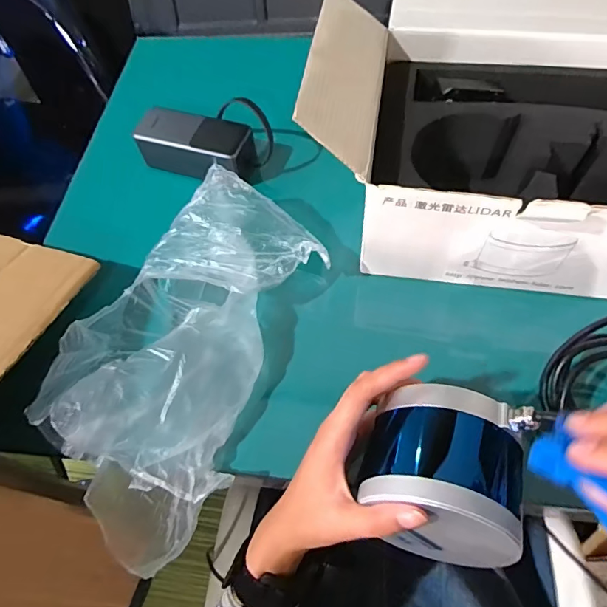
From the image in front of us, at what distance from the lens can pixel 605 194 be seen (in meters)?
0.428

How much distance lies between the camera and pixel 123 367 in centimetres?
33.8

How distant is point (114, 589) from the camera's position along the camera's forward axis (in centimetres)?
37.7

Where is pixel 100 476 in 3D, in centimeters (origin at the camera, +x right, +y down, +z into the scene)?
(-14.9, 12.7, 32.9)

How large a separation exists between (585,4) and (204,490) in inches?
25.76

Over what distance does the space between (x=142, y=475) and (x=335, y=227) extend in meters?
0.306

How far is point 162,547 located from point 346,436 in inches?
6.03

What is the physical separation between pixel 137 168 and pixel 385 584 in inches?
22.70

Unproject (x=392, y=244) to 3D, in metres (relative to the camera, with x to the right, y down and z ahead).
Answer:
(0.079, -0.052, 0.400)

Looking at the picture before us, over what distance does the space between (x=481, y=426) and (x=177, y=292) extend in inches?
12.28

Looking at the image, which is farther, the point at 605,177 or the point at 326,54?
the point at 605,177

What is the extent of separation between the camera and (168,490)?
0.340 meters

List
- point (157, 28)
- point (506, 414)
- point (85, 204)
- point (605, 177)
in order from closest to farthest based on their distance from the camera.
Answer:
1. point (506, 414)
2. point (605, 177)
3. point (85, 204)
4. point (157, 28)

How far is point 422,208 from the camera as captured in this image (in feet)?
1.158

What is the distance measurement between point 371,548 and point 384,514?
0.814 ft

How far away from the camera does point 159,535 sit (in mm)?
321

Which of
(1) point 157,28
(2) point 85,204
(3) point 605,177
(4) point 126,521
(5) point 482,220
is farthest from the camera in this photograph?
(1) point 157,28

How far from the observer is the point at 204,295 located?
44.8cm

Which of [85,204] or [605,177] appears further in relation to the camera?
[85,204]

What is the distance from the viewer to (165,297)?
45.3cm

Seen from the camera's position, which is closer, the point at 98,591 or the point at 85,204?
the point at 98,591

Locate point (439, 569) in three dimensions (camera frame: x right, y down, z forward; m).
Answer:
(0.141, 0.276, 0.466)

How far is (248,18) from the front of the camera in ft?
2.870
